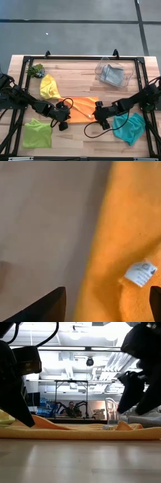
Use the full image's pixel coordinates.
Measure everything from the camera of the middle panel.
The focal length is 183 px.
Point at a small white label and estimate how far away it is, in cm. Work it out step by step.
Position in the image: (140, 274)
Endpoints: (131, 266), (150, 278)
Size in pixels = √((150 − 131)² + (278 − 266)²) = 22 px
Actual size ≈ 1.8 cm
Distance from the camera = focal length × actual size / size in pixels = 183 × 1.8 / 22 = 15.0 cm
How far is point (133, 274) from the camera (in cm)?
14.3
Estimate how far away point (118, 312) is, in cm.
14.5
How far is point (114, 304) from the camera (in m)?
0.147
